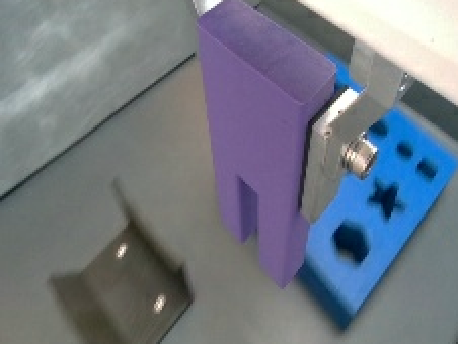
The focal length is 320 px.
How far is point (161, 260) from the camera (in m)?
0.36
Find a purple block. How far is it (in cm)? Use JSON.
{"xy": [264, 86], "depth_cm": 11.0}
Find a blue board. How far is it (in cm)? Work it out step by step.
Position in the image: (363, 231)
Endpoints: (313, 294), (423, 135)
Apparent span = sqrt((423 - 313)^2 + (294 - 135)^2) = 193 px
Physical span: about 22.9 cm
Distance = focal length * physical span / apparent span = 320 * 22.9 / 193 = 38.0 cm
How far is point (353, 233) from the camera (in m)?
0.37
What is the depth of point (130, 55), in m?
0.51
